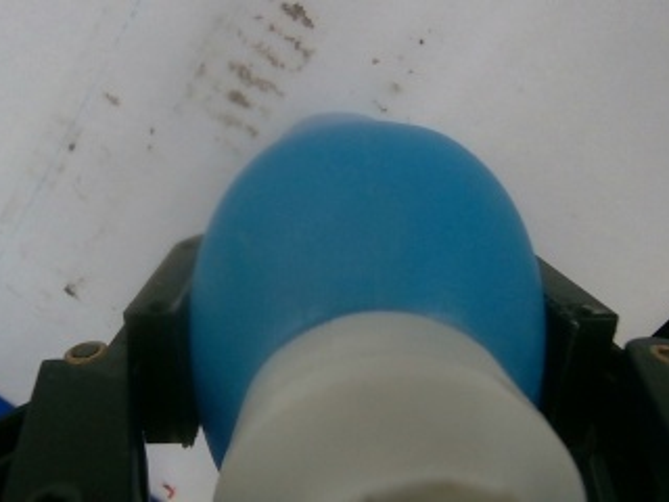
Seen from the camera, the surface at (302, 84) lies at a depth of 21 cm.
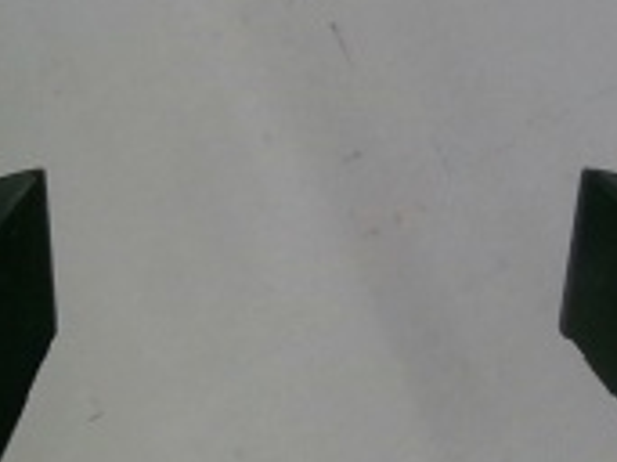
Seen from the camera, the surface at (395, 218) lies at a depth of 27 cm.
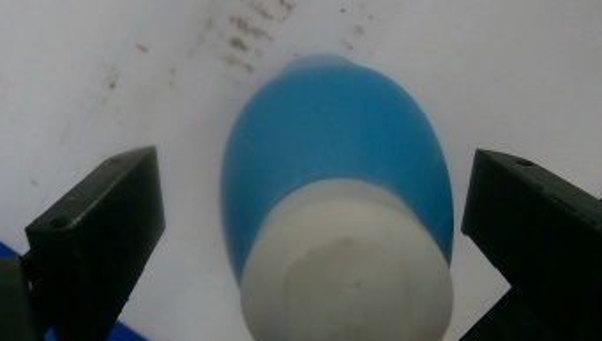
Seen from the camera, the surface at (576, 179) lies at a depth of 24 cm.
